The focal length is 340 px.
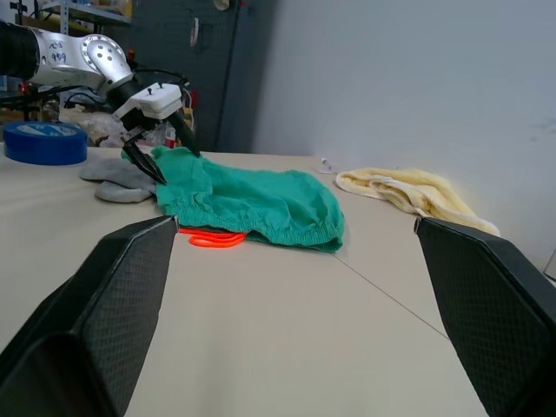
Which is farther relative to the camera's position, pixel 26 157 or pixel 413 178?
pixel 413 178

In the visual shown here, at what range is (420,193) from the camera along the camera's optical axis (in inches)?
27.95

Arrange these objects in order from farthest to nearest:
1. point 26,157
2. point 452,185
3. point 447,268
point 452,185
point 26,157
point 447,268

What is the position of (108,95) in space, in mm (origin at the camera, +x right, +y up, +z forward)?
(-225, 144, 445)

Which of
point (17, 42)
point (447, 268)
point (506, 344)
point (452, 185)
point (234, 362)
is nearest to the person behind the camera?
point (506, 344)

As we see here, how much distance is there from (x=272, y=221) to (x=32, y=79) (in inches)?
13.19

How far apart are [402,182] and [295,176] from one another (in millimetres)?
235

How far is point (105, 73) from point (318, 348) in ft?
1.335

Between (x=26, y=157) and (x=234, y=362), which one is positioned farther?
(x=26, y=157)

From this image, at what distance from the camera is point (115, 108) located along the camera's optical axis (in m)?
0.454

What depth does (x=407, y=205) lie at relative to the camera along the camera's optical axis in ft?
2.354

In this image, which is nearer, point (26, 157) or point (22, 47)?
point (22, 47)

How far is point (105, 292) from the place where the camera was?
0.060 m

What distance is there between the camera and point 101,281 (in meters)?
0.061

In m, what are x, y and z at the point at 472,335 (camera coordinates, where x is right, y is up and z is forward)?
(0.041, -0.028, 0.072)

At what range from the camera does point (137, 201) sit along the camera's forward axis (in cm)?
46.4

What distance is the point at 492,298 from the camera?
67 mm

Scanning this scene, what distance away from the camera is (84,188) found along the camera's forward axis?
47.2 centimetres

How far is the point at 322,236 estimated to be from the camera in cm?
44.8

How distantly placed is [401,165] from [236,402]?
2.381ft

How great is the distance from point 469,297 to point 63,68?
473 millimetres

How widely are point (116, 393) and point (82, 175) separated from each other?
1.673 ft

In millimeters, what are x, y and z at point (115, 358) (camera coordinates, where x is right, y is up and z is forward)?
(-31, -29, 63)
